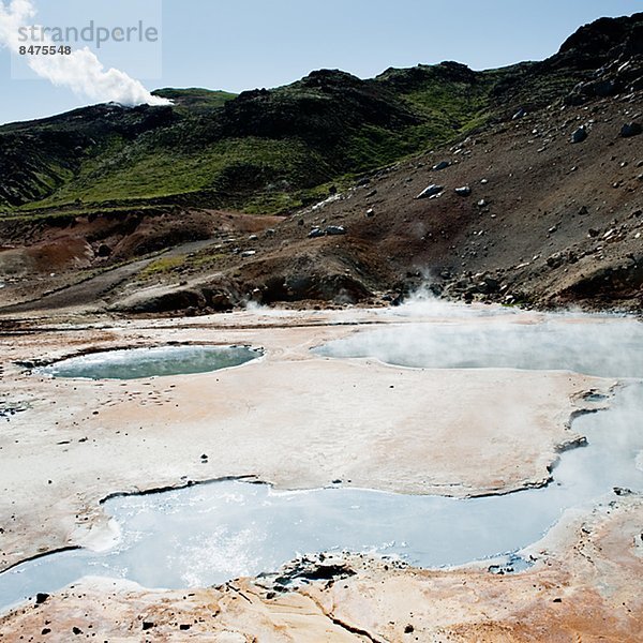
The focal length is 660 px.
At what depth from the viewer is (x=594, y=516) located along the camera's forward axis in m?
12.0

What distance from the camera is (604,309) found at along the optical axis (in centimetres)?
3459

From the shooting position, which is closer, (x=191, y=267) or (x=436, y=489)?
(x=436, y=489)

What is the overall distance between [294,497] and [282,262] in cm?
3369

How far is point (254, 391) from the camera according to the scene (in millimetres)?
21938

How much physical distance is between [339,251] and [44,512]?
35.5m

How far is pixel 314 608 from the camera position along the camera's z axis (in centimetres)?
963

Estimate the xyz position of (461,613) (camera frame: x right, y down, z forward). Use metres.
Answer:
(1.99, 4.16, 9.36)

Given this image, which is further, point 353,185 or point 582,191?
point 353,185

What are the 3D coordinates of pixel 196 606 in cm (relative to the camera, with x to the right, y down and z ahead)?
(-184, 420, 970)

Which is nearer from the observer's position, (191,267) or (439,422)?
(439,422)

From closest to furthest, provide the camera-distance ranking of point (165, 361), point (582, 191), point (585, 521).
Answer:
1. point (585, 521)
2. point (165, 361)
3. point (582, 191)

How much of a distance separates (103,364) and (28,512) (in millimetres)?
15846

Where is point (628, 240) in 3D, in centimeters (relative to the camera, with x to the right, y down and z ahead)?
(1721, -454, 3681)

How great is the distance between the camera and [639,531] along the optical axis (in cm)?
1133

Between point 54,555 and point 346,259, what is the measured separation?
36240 millimetres

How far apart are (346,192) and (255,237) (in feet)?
42.5

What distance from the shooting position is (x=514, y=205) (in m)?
47.4

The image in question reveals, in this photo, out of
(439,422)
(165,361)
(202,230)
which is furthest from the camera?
(202,230)

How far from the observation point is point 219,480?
47.6 ft

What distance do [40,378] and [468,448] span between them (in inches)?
663

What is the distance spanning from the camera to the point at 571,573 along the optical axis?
1023cm

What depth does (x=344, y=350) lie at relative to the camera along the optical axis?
28.9 metres
